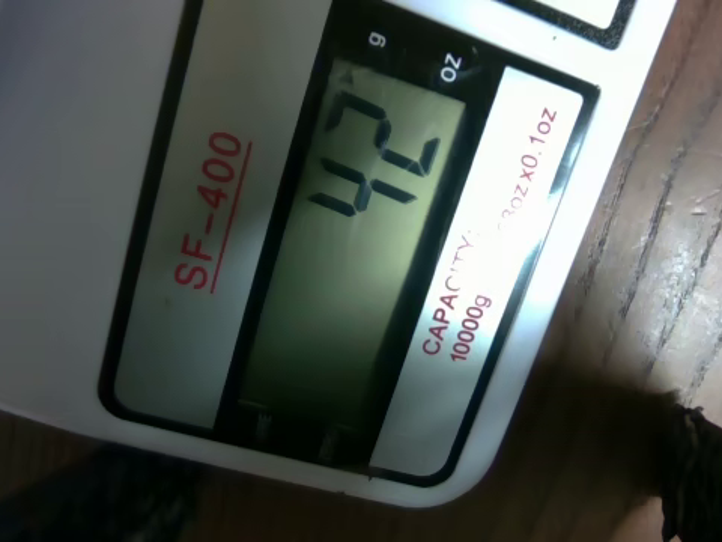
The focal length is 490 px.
left or right for the scale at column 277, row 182 -> left
To have my jaws aim straight at the scale, which way in my camera view: up or down? -> up
